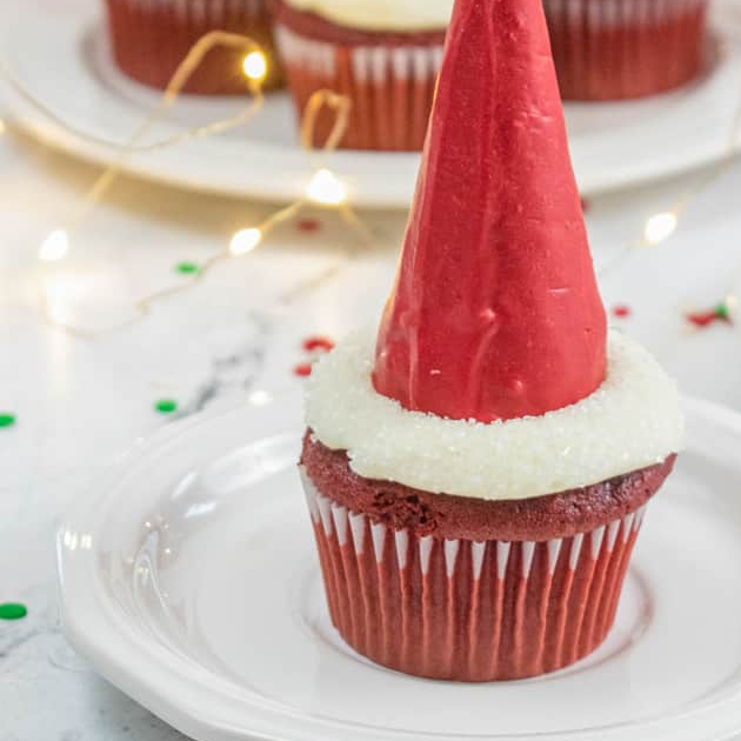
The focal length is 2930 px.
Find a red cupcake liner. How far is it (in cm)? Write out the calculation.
Position in the image: (468, 595)
Opposite edges: (325, 583), (615, 603)
Size in the image = sqrt((615 - 325)^2 + (603 - 583)^2) = 291 px
True size: about 5.3 cm
Distance = focal length * true size / size in the image = 2930 * 5.3 / 291 = 53.4 cm
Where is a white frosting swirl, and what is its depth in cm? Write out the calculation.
Position in the image: (498, 446)
Opposite edges: (309, 424), (681, 432)
Size in the image = sqrt((681 - 309)^2 + (432 - 424)^2) = 372 px
True size: about 6.7 cm
Distance = focal length * true size / size in the image = 2930 * 6.7 / 372 = 52.8 cm
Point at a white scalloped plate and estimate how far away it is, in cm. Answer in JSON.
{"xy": [629, 711], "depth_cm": 52.7}
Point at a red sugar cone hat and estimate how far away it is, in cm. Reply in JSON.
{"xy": [496, 166], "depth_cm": 51.9}
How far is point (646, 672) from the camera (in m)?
0.539
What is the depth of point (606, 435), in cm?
52.6
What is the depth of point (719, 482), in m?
0.587
